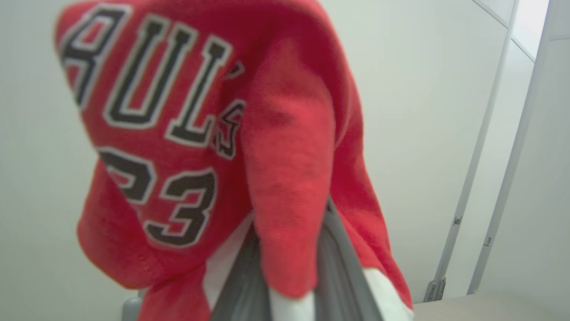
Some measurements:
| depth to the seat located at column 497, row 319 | 55.1 cm |
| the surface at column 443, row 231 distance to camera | 99.5 cm |
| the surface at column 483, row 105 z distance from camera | 97.4 cm |
